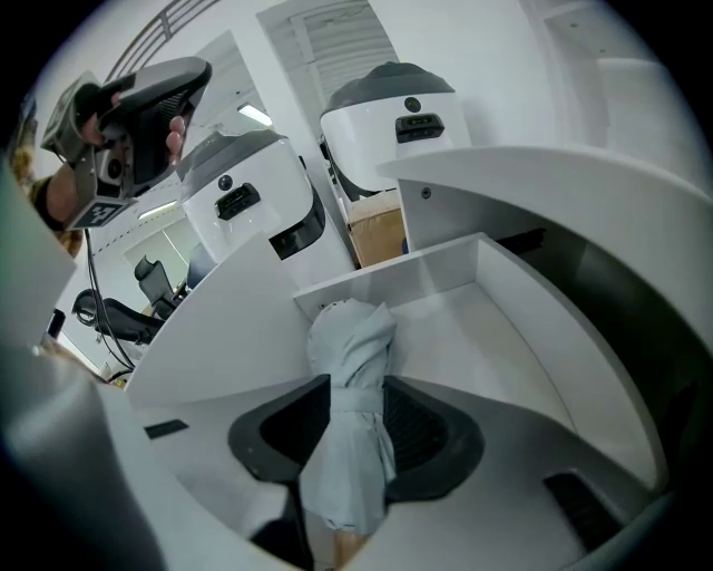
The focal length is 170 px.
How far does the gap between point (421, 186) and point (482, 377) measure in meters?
0.238

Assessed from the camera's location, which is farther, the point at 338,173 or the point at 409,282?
the point at 338,173

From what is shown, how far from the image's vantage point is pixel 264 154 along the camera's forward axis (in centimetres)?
43.1

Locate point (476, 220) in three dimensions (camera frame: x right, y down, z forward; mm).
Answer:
(179, -105, 210)

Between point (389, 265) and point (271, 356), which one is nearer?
point (271, 356)

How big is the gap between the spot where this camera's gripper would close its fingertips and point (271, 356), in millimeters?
101

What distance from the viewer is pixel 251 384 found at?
125 millimetres

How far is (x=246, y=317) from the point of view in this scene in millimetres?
146

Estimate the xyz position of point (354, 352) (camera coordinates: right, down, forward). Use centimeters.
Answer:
(-0.2, 6.0, 15.4)

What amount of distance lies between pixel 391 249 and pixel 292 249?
16.43 inches

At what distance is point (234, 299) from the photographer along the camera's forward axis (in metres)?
0.137

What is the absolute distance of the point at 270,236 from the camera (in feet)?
1.834

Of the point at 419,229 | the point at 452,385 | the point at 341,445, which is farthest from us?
the point at 419,229

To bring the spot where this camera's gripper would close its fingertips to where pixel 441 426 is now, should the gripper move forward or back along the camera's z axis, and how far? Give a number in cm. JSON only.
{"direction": "back", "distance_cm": 6.0}

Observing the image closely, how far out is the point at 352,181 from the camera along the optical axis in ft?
1.739

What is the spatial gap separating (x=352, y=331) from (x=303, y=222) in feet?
1.804

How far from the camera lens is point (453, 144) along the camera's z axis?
0.403 m

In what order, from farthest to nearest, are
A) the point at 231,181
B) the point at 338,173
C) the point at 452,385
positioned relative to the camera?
the point at 338,173 → the point at 231,181 → the point at 452,385

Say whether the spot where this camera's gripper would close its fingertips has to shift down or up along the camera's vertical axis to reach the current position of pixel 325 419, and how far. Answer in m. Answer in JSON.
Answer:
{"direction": "down", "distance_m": 0.036}

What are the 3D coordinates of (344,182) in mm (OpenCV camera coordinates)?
(-45, -411, 575)

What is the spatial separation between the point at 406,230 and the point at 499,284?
151mm

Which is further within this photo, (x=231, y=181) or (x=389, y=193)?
(x=231, y=181)

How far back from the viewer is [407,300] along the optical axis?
0.260 metres

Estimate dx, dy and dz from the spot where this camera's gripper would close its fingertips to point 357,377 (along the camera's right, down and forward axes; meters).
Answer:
(0.007, 0.025, 0.034)

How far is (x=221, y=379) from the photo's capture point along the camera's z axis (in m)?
0.097

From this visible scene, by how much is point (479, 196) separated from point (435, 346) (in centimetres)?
21.8

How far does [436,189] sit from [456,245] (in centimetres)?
8.1
